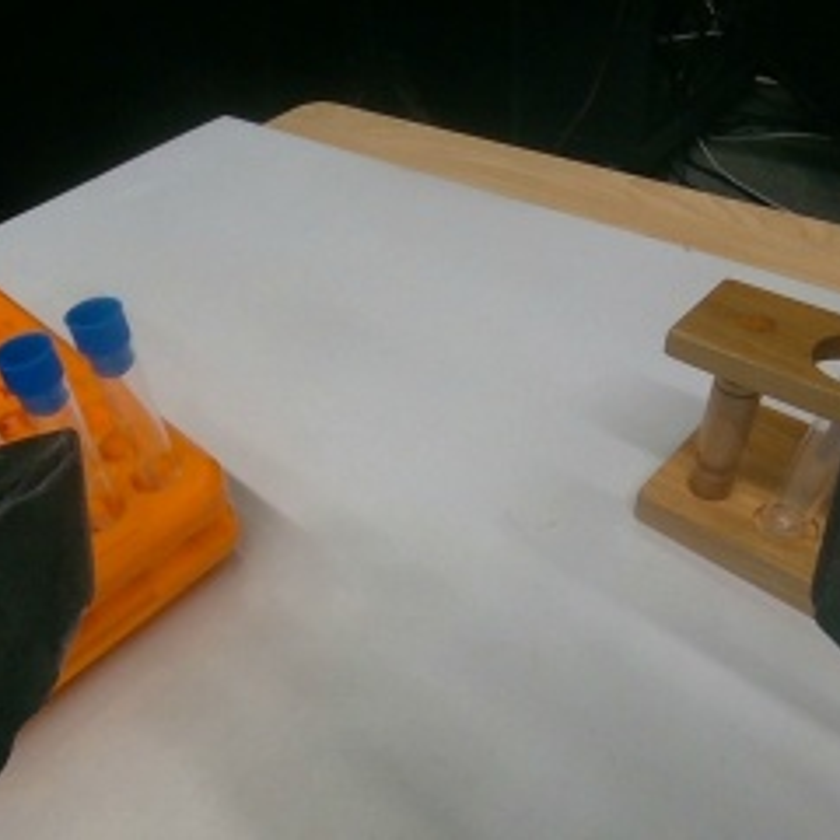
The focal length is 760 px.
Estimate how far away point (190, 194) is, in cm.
52.7
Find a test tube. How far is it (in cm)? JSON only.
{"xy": [92, 320], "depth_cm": 21.2}
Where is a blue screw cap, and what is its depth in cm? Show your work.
Position in the image: (26, 358)
Opposite edges: (15, 337), (53, 412)
Apparent size = √((53 - 15)² + (412 - 337)²) = 84 px
Physical size ≈ 2.2 cm
Distance = focal length × physical size / apparent size = 760 × 2.2 / 84 = 19.9 cm
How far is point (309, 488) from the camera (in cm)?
30.9
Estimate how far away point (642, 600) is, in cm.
25.2
